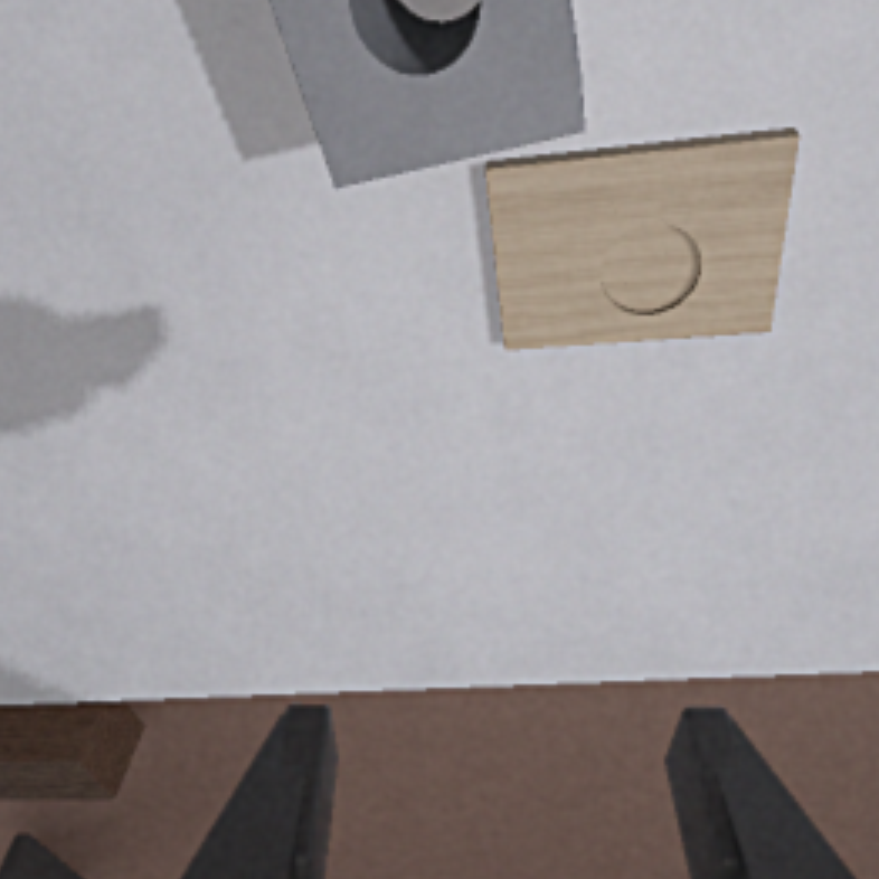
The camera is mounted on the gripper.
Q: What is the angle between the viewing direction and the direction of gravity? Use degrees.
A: about 39°
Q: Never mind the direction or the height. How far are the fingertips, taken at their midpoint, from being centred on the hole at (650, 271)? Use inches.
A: about 2 inches
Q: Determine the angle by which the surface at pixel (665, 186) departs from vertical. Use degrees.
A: about 90°
